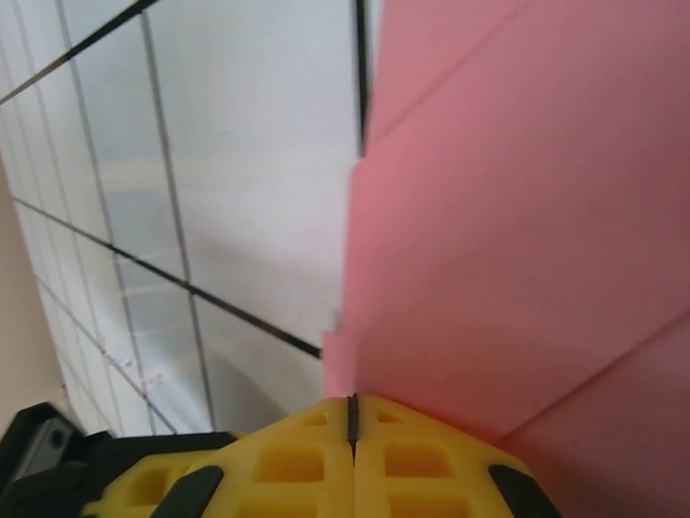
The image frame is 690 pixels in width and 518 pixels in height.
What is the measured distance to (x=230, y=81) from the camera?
0.370ft

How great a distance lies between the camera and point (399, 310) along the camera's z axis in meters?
0.088

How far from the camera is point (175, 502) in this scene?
5.6 cm

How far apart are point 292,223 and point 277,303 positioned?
2.7 centimetres

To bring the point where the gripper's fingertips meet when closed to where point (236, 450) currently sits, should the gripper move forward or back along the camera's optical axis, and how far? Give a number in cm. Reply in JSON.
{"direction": "back", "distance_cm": 2.5}

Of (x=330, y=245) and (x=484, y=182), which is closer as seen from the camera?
(x=484, y=182)

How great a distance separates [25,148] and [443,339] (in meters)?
0.436

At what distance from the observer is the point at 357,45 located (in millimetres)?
79

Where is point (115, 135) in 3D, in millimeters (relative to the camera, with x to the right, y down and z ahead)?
(-103, -58, 190)

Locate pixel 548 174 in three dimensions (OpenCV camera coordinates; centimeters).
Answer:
(2.9, -1.3, 6.0)

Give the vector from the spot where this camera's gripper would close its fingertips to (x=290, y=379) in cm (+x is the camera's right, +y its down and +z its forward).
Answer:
(-1.8, 0.0, 3.5)

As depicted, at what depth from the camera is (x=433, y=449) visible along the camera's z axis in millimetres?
70

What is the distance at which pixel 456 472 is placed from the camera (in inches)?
2.45

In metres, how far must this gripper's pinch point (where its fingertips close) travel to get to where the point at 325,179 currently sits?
0.053

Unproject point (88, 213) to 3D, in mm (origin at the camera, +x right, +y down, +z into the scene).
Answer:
(-159, -31, 262)

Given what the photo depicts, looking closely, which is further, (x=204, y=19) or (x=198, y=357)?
(x=198, y=357)

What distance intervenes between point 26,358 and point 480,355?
2.338ft

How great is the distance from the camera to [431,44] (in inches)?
2.69

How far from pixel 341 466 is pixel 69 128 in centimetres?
26.7

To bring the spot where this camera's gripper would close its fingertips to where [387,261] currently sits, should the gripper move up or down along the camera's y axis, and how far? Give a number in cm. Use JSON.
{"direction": "up", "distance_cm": 3.5}

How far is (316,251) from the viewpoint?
104 mm

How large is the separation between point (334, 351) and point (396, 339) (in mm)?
21

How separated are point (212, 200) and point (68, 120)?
6.74 inches

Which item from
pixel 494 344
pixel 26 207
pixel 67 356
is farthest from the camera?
pixel 67 356

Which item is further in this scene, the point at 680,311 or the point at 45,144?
the point at 45,144

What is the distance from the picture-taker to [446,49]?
0.219 feet

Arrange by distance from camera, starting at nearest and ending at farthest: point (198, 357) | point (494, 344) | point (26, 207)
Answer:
point (494, 344)
point (198, 357)
point (26, 207)
